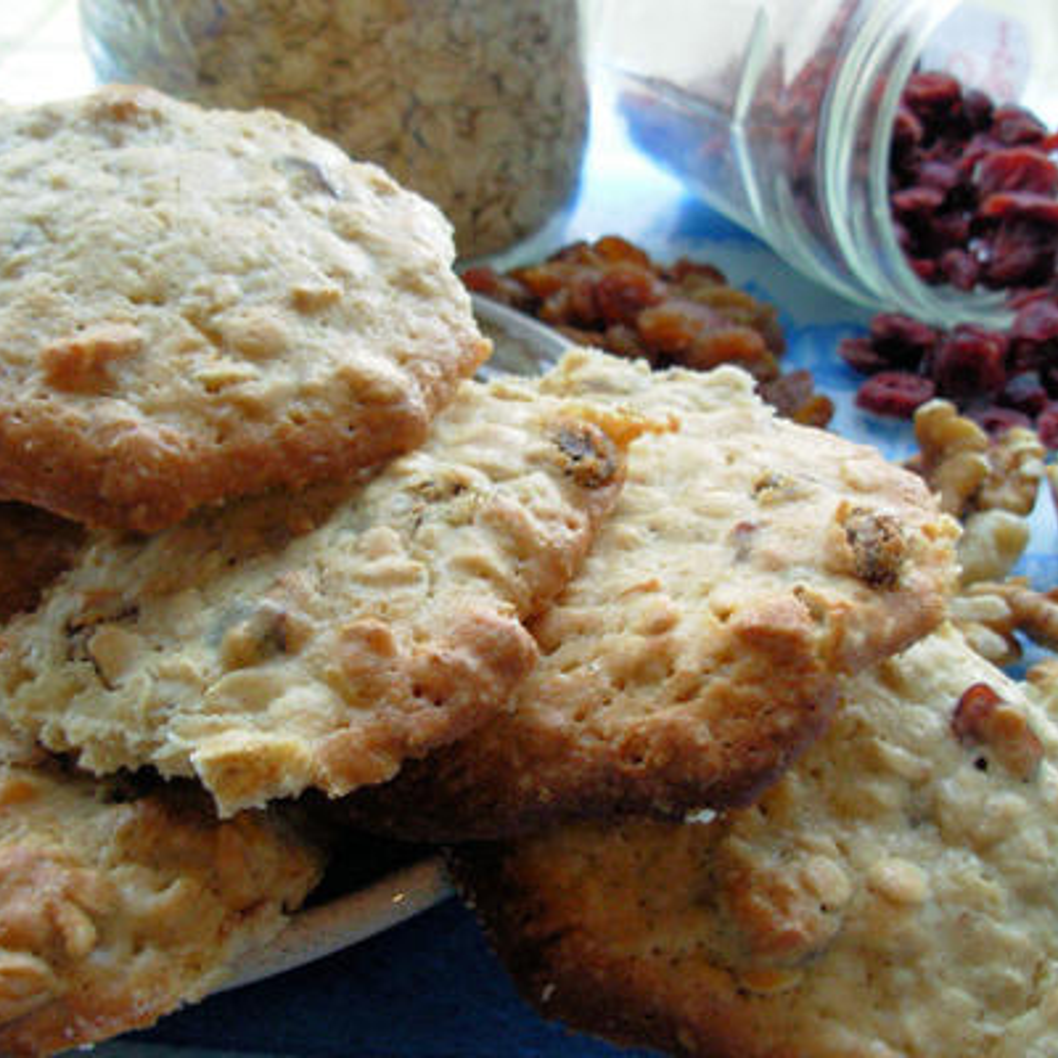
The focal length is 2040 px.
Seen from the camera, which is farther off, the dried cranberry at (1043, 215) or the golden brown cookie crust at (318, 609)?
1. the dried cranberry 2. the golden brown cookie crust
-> 1
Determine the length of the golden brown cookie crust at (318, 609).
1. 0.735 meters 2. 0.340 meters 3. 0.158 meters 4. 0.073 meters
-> 4
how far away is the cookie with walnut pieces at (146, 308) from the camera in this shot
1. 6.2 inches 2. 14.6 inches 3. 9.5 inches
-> 3
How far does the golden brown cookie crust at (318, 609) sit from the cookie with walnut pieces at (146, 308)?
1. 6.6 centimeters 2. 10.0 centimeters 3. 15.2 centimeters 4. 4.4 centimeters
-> 4
